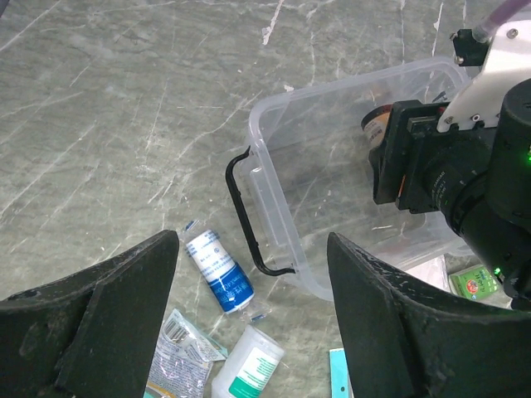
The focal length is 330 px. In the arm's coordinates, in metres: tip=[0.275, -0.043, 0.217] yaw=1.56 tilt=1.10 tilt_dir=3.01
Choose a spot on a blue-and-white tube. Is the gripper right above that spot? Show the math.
Blue-and-white tube: at (229, 283)
Where the gripper would land: (227, 257)
Offset right in the picture ≈ 0.002 m
Offset up in the picture ≈ -0.025 m
Picture right, in the arm's axes = (cos(yaw), sin(yaw)) = (cos(1.56), sin(1.56)) = (0.011, 1.000)
Picture up, in the arm's axes = (-sin(yaw), cos(yaw)) = (-1.000, 0.011)
Move = offset right * picture right + offset up * picture up = 0.002 * (0.011, 1.000) + (-0.025) * (-1.000, 0.011) = (0.025, 0.002) m
Goal = tip + move = (0.275, -0.043) + (0.025, 0.002) = (0.300, -0.041) m
Distance to move = sqrt(0.025^2 + 0.002^2) = 0.025 m
Lined up (within 0.02 m)? 0.025 >= 0.02, so no
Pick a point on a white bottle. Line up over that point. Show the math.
White bottle: at (255, 356)
Where the gripper would land: (227, 257)
Offset right in the picture ≈ 0.027 m
Offset up in the picture ≈ -0.089 m
Picture right, in the arm's axes = (cos(yaw), sin(yaw)) = (cos(1.56), sin(1.56)) = (0.011, 1.000)
Picture up, in the arm's axes = (-sin(yaw), cos(yaw)) = (-1.000, 0.011)
Move = offset right * picture right + offset up * picture up = 0.027 * (0.011, 1.000) + (-0.089) * (-1.000, 0.011) = (0.089, 0.026) m
Goal = tip + move = (0.275, -0.043) + (0.089, 0.026) = (0.364, -0.017) m
Distance to move = sqrt(0.089^2 + 0.026^2) = 0.093 m
Lined up before moving (within 0.02 m)? 0.093 >= 0.02, so no
